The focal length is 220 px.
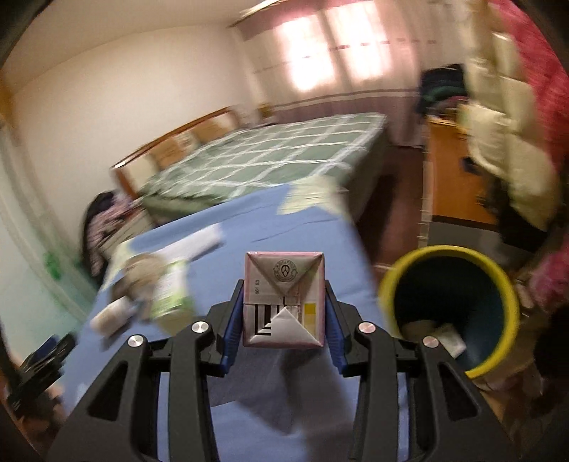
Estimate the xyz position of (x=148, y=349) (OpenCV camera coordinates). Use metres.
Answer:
(-0.049, 0.043, 0.060)

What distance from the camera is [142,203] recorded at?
6.278 ft

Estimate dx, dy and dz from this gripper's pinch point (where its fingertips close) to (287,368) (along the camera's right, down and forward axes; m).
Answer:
(0.005, 0.106, 0.069)

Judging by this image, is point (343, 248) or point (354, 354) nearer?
point (354, 354)

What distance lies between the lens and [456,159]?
0.751 metres

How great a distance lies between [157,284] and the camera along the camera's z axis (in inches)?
12.20

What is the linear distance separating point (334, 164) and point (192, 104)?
245.8 centimetres

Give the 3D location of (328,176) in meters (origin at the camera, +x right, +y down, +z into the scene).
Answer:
(0.208, -0.254, 0.944)

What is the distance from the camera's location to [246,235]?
0.408 metres

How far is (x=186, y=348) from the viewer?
0.062 metres

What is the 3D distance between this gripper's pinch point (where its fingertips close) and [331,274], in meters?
0.169

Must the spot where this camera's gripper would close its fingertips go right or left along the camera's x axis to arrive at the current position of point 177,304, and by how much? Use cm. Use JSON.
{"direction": "left", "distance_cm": 13.8}

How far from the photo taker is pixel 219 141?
238.6 cm

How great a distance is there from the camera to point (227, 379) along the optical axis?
0.201 meters

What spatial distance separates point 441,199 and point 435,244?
152 mm

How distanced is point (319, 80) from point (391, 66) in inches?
40.97

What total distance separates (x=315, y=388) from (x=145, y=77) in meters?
3.147

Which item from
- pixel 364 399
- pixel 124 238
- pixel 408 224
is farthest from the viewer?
pixel 124 238

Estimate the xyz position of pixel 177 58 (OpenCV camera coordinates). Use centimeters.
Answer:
(-143.0, -238.8, 200.8)

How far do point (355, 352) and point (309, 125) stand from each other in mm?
2216

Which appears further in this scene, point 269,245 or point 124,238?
point 124,238

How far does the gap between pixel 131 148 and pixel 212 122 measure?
3.734 ft

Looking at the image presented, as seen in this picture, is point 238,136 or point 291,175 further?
point 238,136

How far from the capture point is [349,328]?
77 mm

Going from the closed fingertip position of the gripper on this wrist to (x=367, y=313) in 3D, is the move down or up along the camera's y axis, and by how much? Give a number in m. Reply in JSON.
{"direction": "down", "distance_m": 0.054}

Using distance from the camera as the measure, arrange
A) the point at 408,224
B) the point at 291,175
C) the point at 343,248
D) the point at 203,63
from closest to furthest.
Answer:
the point at 343,248
the point at 291,175
the point at 408,224
the point at 203,63

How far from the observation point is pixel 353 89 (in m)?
2.328
